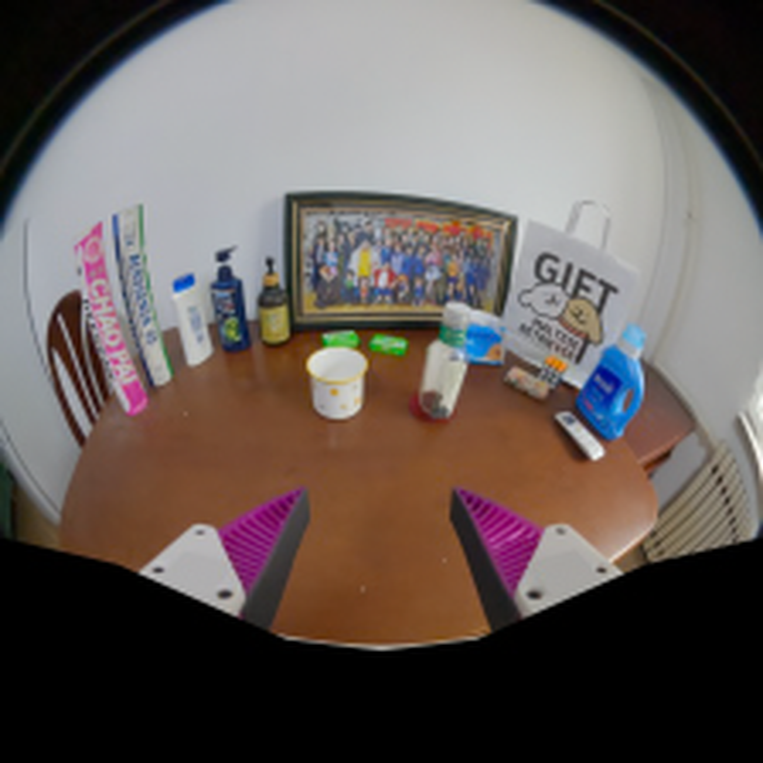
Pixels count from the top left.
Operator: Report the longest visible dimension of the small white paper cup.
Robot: Approximately 11.8 cm.
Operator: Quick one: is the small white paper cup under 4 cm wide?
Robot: No.
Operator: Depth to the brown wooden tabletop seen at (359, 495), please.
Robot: Approximately 38.5 cm.
